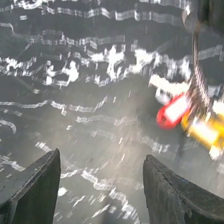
Query: Compare the yellow key @ [223, 130] with the surface at [107, 31]: which one is closer to the camera?
[a] the surface at [107, 31]
[b] the yellow key @ [223, 130]
Result: b
Query: I'm checking: the surface at [202, 149] further than 600 millimetres from the camera?
[a] Yes
[b] No
Result: b
Query: Please report the distance between the lens and the red-tagged key @ [172, 110].
[a] 274 millimetres
[b] 456 millimetres
Result: a
